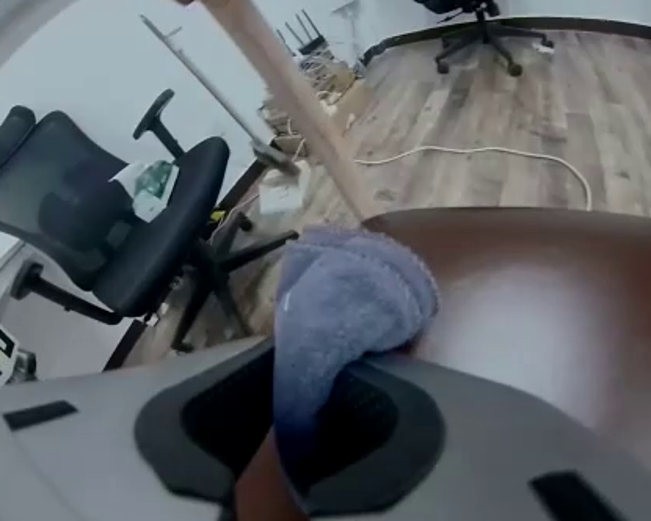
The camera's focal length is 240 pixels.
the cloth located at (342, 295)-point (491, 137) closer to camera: the cloth located at (342, 295)
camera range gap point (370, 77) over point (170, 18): 0.731 m
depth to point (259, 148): 0.905 m
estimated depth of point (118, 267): 0.464 m
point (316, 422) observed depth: 0.094 m
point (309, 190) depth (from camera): 1.007 m
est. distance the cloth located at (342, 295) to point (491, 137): 0.951 m
